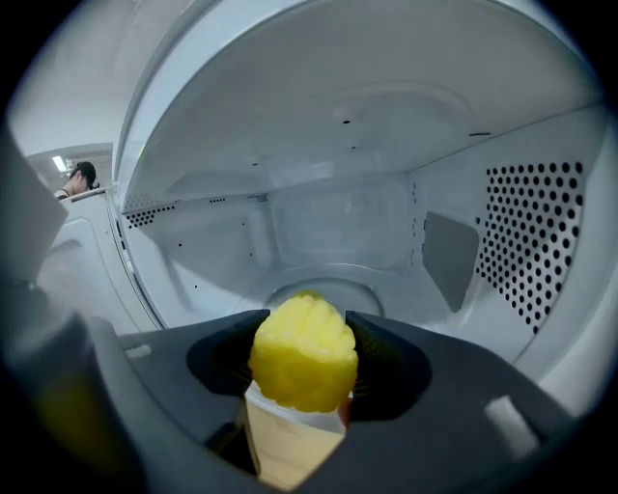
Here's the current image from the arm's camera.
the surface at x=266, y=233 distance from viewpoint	12.5 inches
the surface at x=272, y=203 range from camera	12.2 inches
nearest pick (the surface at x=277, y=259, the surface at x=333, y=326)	the surface at x=333, y=326
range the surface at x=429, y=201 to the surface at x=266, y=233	11.7 inches
